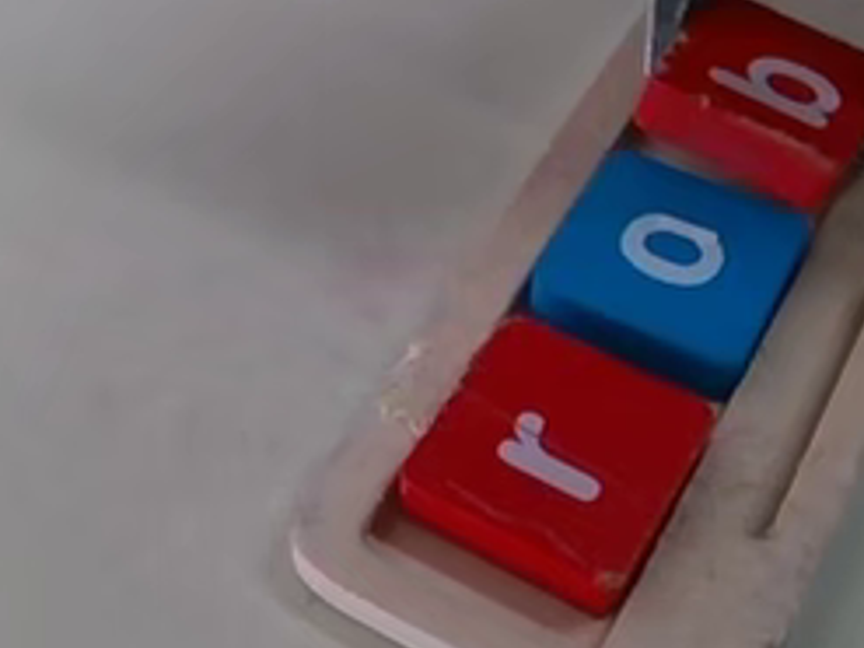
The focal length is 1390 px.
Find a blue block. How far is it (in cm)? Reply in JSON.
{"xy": [669, 264], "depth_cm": 19.5}
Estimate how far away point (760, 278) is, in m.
0.194
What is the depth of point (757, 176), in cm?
20.5
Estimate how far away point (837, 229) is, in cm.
20.8
